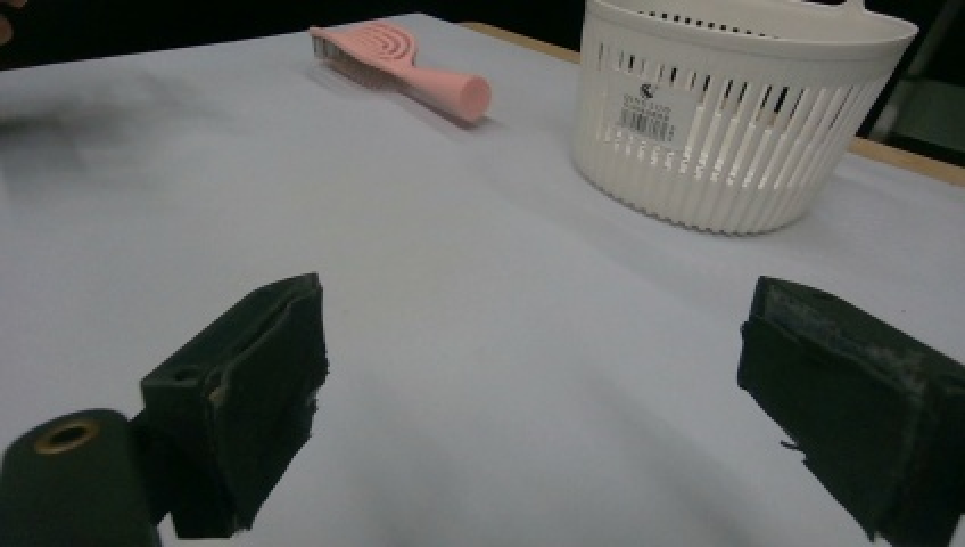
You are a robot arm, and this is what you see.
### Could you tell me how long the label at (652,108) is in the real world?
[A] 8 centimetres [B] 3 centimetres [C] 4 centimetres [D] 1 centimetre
[C]

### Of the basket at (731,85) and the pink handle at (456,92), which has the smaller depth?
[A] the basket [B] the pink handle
[A]

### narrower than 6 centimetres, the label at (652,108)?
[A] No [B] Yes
[B]

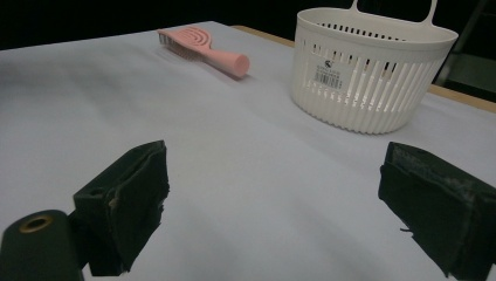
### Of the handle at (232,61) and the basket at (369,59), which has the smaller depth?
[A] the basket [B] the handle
[A]

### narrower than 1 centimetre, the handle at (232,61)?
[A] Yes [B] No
[B]

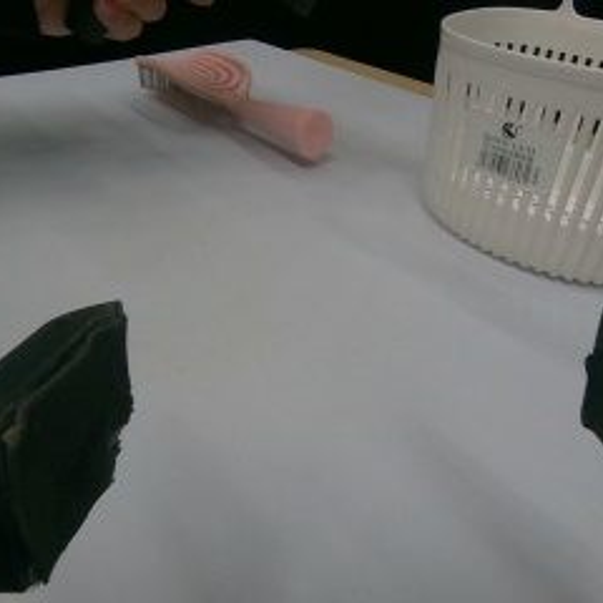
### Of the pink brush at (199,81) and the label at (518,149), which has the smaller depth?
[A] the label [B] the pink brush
[A]

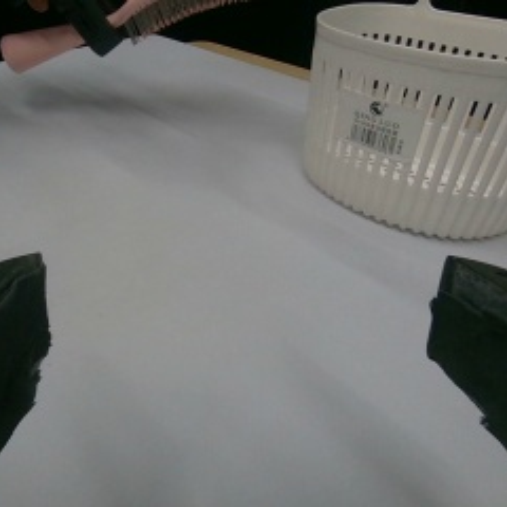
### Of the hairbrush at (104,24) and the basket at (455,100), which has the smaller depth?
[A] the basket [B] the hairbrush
[A]

